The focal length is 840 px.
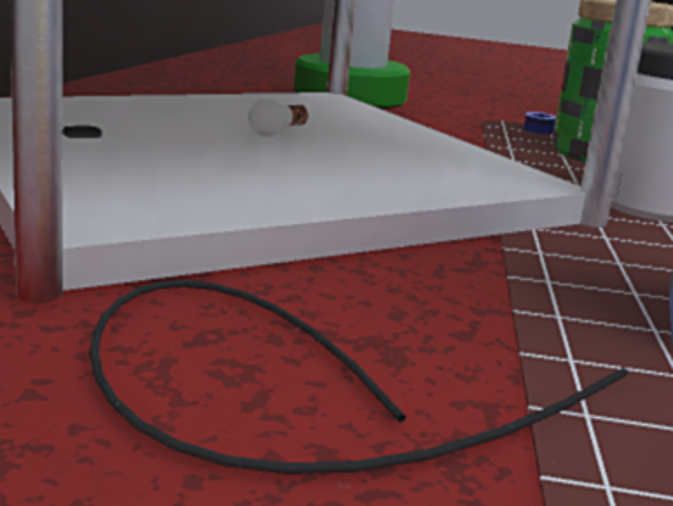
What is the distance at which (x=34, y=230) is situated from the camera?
31.5 centimetres

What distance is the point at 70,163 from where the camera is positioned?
443mm

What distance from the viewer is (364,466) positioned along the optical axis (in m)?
0.244

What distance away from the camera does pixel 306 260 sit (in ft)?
1.311

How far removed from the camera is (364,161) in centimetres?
50.3

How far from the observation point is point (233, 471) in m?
0.243

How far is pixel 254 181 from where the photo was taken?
444mm

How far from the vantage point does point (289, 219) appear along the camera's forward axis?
0.390 m
